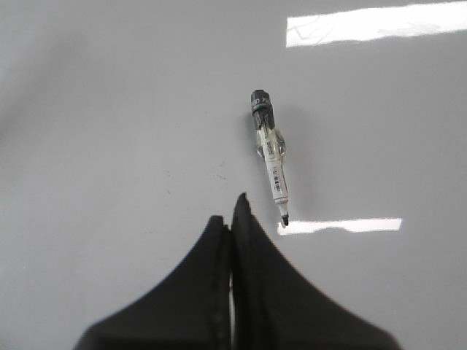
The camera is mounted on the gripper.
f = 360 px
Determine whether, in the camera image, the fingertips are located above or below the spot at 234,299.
In the camera image, the fingertips are above the spot at 234,299.
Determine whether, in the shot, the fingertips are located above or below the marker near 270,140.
In the shot, the fingertips are below the marker near 270,140.
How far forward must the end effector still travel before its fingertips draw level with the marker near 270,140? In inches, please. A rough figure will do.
9 inches from the fingertips.
